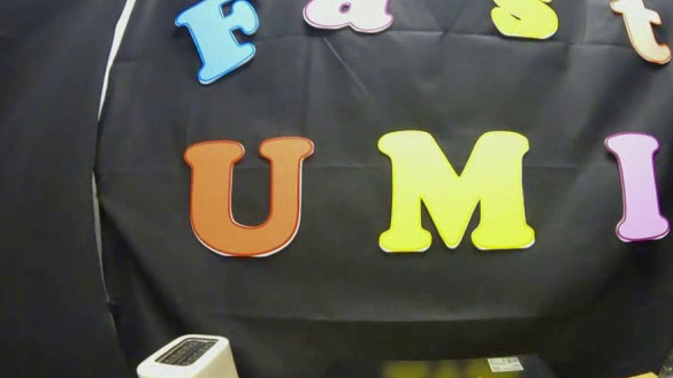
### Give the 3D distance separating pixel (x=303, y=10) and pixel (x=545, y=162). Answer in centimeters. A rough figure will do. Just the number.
70

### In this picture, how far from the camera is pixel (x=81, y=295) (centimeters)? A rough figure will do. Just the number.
67

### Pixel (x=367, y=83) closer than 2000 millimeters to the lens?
Yes.

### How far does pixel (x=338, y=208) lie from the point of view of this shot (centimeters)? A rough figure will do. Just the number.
73

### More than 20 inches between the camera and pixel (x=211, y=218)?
Yes.

